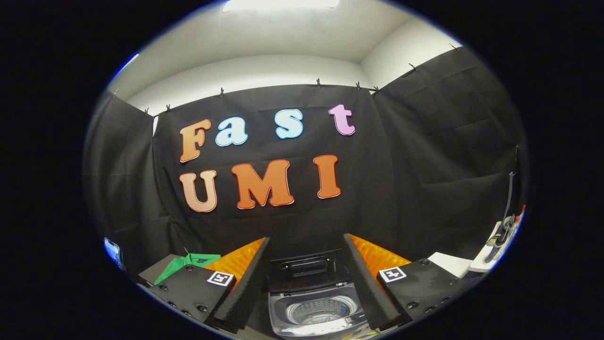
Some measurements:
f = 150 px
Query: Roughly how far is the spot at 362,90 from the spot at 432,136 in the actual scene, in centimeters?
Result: 83.9
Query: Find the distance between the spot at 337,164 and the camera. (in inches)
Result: 40.4
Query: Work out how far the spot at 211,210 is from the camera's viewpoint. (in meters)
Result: 0.867
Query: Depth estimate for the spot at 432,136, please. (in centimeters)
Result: 73.0
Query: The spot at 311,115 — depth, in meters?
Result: 1.045
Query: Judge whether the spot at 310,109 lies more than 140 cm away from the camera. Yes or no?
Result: no
